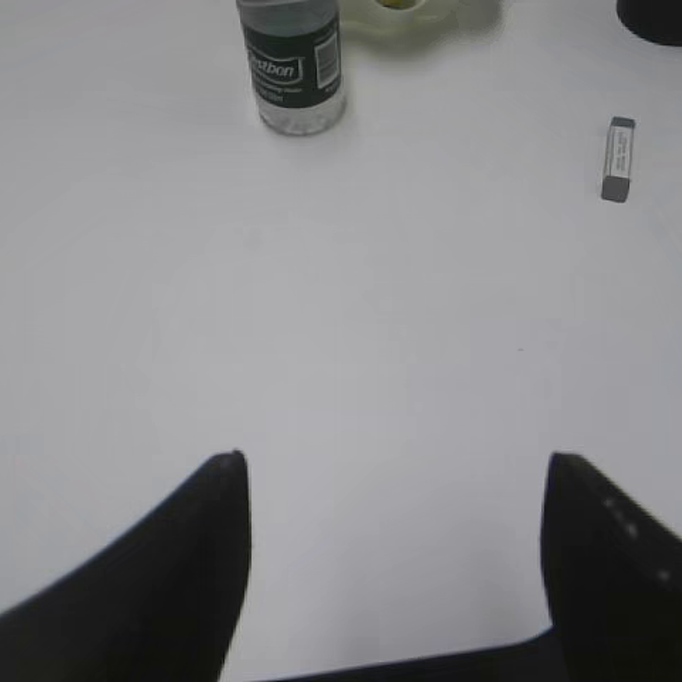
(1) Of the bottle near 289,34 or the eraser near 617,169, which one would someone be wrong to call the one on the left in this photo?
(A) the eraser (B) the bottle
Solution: (A) the eraser
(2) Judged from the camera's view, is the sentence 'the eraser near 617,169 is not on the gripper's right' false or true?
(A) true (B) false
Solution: (B) false
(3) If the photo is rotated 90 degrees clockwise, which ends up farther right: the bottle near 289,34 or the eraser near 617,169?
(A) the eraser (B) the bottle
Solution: (B) the bottle
